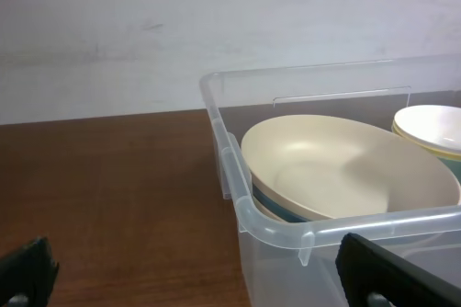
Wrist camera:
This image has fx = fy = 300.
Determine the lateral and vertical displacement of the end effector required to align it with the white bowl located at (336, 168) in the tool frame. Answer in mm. 170 millimetres to the right, 115 millimetres down
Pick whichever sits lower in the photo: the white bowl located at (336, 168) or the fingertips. The fingertips
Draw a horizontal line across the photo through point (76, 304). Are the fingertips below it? No
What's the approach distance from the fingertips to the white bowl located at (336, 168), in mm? About 248 millimetres
